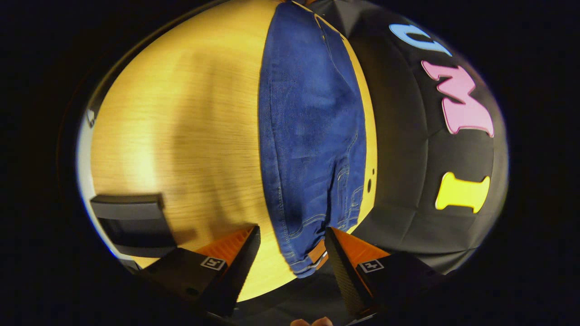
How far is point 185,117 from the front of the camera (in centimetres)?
8.0

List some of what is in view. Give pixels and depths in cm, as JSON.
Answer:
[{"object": "waist", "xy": [308, 258], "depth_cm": 16.8}]

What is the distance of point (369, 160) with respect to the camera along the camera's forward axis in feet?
1.375

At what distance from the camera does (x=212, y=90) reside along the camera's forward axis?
0.299 ft

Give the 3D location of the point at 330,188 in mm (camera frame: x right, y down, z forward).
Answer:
(60, 37, 211)

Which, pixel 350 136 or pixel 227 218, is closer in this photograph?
pixel 227 218

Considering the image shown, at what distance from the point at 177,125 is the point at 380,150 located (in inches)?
24.65

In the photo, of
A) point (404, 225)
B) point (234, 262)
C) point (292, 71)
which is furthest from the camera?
point (404, 225)

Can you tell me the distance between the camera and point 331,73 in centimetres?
20.3

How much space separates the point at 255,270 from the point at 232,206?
10.4 cm

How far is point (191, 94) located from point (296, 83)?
11.8 centimetres

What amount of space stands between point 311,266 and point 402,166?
51.0 centimetres

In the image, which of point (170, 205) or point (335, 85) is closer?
point (170, 205)

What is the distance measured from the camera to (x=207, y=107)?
92 mm

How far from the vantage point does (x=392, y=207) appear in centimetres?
47.7

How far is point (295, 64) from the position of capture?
14.4 centimetres

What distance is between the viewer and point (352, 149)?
253 mm

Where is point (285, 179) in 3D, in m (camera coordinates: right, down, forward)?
(-0.005, 0.015, 0.144)
